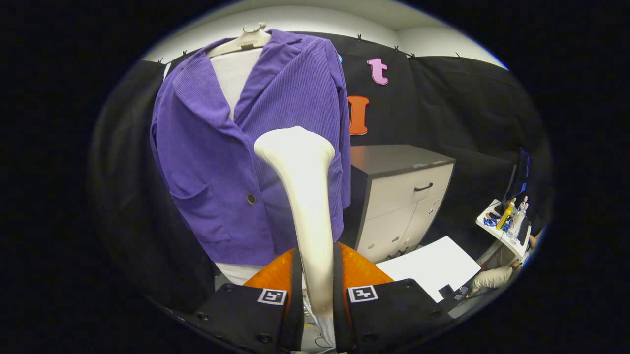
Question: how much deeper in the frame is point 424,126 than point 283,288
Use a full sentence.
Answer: Relative to point 283,288, point 424,126 is further back by 1074 millimetres.

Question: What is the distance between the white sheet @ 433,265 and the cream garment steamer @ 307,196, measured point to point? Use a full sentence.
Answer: The white sheet @ 433,265 and the cream garment steamer @ 307,196 sit about 811 millimetres from each other.

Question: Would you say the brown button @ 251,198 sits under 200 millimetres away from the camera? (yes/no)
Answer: no

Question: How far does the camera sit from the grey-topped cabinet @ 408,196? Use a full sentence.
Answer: The z-distance from the camera to the grey-topped cabinet @ 408,196 is 491 millimetres.

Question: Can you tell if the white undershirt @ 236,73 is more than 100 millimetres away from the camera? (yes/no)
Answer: yes

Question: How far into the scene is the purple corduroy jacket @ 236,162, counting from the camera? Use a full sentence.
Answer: The purple corduroy jacket @ 236,162 has a depth from the camera of 262 millimetres.

